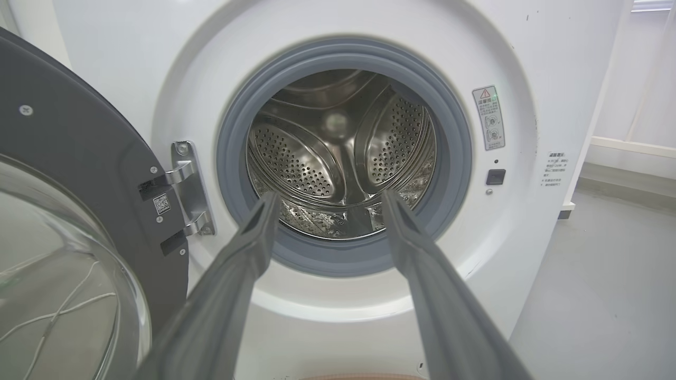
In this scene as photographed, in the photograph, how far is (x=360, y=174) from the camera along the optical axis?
30.47 inches

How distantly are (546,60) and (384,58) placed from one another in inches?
6.97

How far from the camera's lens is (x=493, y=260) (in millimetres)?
388

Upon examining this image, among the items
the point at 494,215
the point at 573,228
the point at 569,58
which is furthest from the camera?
the point at 573,228

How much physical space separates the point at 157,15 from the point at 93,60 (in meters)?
0.09

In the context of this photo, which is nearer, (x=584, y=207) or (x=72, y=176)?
(x=72, y=176)

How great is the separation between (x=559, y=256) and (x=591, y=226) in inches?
12.47

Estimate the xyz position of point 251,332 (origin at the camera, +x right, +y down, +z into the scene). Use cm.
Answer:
(-14.9, 26.3, 45.2)

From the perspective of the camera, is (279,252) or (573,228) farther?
(573,228)

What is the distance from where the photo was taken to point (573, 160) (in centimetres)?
32.3

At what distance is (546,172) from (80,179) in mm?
512

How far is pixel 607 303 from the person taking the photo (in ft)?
2.27

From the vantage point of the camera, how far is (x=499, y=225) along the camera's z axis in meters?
0.38

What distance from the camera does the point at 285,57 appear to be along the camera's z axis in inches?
11.42

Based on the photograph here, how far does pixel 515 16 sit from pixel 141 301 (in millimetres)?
437

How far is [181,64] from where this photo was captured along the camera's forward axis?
0.28 m

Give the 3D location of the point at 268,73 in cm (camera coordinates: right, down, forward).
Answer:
(-7.7, -12.6, 29.5)

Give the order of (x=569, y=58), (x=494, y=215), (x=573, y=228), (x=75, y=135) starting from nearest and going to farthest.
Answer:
(x=75, y=135) < (x=569, y=58) < (x=494, y=215) < (x=573, y=228)

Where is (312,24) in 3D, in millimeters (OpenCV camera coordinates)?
(-26, -172, 276)

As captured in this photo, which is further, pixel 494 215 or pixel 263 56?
pixel 494 215

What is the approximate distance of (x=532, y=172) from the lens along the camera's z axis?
13.03 inches

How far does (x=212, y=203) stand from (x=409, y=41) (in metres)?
0.33

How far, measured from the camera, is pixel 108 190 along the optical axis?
0.796 feet
